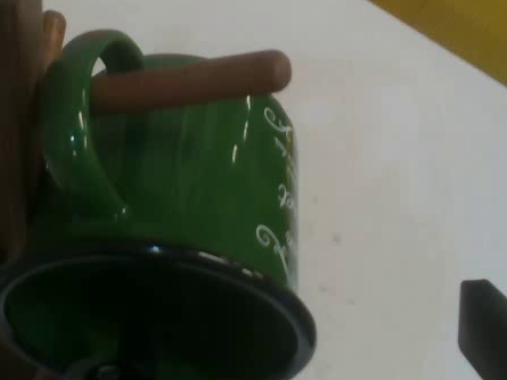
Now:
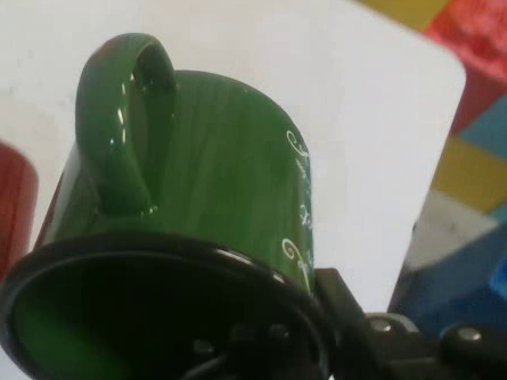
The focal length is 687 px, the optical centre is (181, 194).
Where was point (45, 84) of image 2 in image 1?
hidden
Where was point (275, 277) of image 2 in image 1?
moved
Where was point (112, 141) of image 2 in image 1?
moved
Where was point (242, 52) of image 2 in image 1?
[447, 189]
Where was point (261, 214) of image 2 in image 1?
moved
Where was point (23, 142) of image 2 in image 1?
hidden
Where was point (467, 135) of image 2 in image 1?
out of view
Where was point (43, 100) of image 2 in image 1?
hidden
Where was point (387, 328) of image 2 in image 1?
on the gripper
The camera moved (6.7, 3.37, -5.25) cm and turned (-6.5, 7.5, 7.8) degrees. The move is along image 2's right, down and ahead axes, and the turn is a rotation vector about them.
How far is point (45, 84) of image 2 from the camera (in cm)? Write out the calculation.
Same point in image 1: hidden, so can't triangulate
Depth by eye ≈ 50.4 cm
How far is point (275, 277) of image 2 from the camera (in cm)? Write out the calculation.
Same point in image 1: it moved, so can't triangulate
Depth by eye ≈ 14.1 cm
